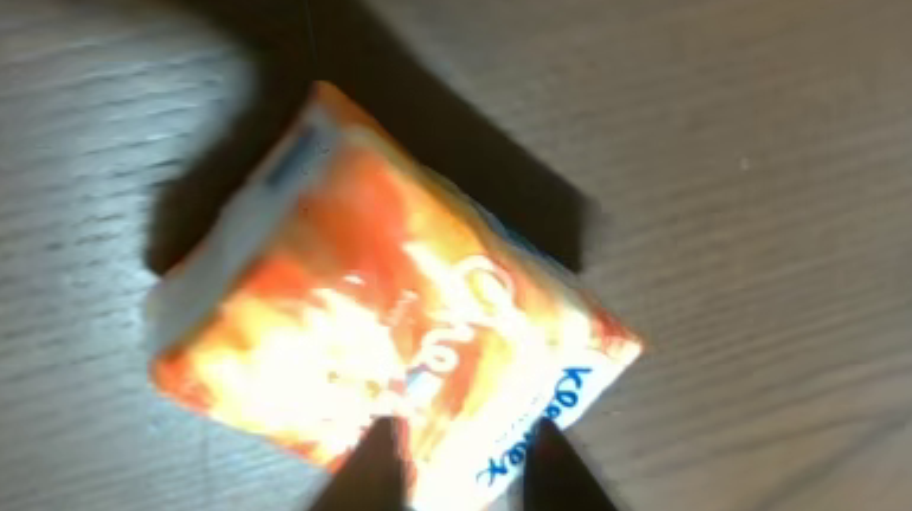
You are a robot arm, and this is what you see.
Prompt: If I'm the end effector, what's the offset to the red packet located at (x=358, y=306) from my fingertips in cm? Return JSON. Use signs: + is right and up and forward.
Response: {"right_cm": -1.3, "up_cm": 0.8, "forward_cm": 2.1}

